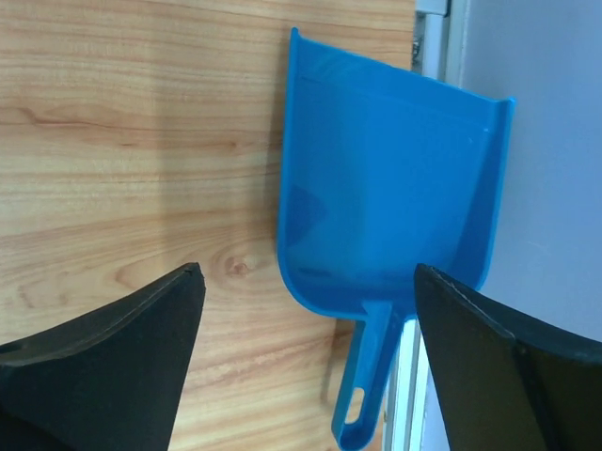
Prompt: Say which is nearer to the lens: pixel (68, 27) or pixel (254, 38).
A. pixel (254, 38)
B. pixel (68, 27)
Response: B

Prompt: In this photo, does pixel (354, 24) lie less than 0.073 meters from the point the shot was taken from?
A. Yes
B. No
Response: B

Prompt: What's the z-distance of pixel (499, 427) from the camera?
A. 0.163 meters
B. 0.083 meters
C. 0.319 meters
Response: B

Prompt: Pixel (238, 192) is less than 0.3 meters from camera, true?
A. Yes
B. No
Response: A

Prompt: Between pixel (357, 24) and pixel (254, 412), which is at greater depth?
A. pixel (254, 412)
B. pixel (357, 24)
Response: A

